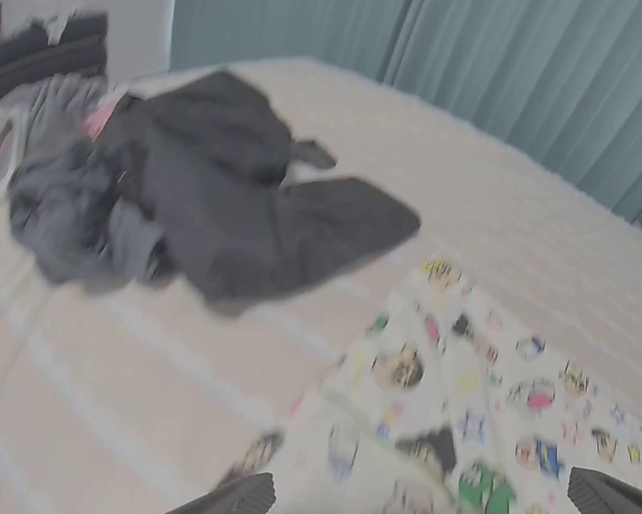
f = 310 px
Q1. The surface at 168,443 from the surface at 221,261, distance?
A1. About 13.5 centimetres

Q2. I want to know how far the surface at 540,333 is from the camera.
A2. About 30.2 centimetres

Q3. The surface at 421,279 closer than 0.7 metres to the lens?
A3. Yes

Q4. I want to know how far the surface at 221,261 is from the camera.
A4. About 25.0 centimetres

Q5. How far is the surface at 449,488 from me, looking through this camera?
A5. About 16.7 centimetres

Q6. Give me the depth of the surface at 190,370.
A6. About 23.1 centimetres

